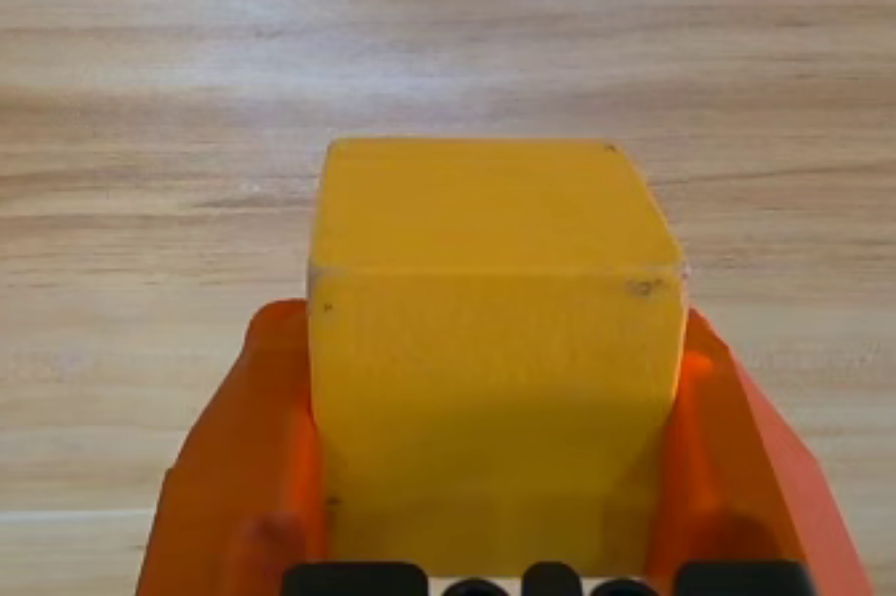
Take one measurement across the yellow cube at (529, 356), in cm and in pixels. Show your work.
Physical size ≈ 4.0 cm
Edges: (312, 356), (679, 356)
Size in pixels = 679 − 312 = 367 px
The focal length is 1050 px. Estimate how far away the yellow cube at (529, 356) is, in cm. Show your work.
Depth = focal length × physical size ÷ size in pixels = 1050 × 4.0 ÷ 367 = 11.4 cm
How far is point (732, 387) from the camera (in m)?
0.12
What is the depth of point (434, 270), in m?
0.11
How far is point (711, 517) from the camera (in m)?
0.10
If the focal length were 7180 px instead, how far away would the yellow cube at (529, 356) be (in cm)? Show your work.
Depth = focal length × physical size ÷ size in pixels = 7180 × 4.0 ÷ 367 = 78.3 cm
